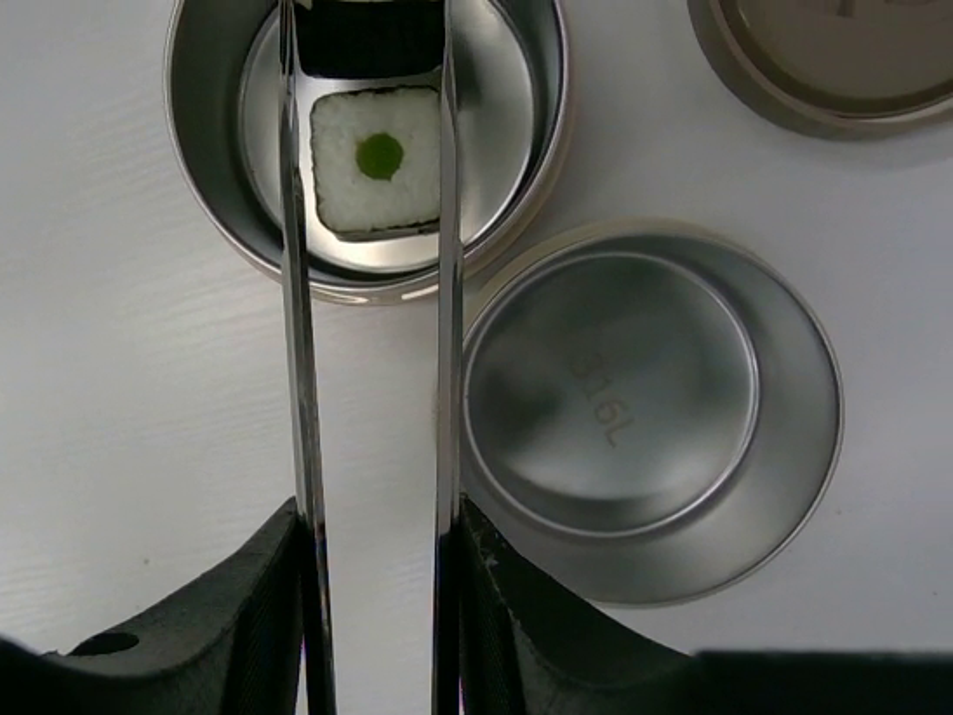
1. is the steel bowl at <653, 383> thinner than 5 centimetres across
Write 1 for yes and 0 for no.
0
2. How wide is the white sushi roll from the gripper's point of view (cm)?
I'd put it at 3.8 centimetres.
